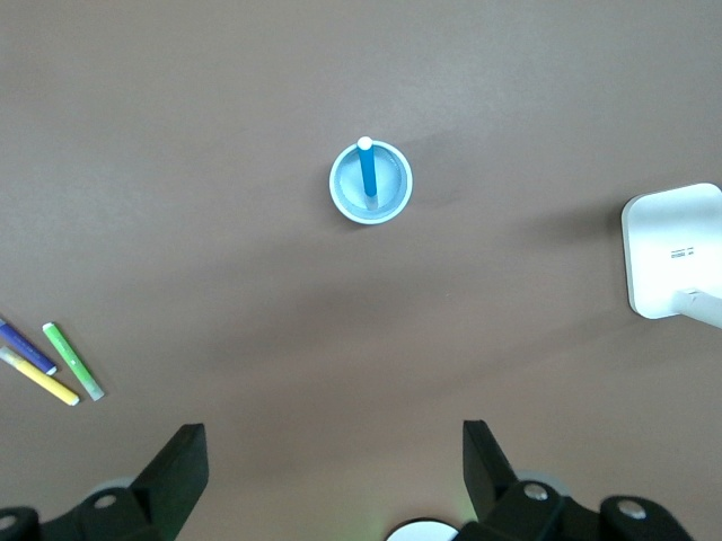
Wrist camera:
(1) What distance separates the spot at <317, 336> from the camera? A rough figure will do. Write numbers in words.
Solution: Sixty-two centimetres.
(2) Give me the direct distance from the spot at <363, 126> to the spot at <705, 207>. A rough figure will do. Write numbers in words.
Solution: Forty-four centimetres.
(3) Estimate how far the spot at <184, 414> lies from the spot at <517, 129> in the physical scene. A rough figure will do. Write numbers in words.
Solution: Sixty-two centimetres.
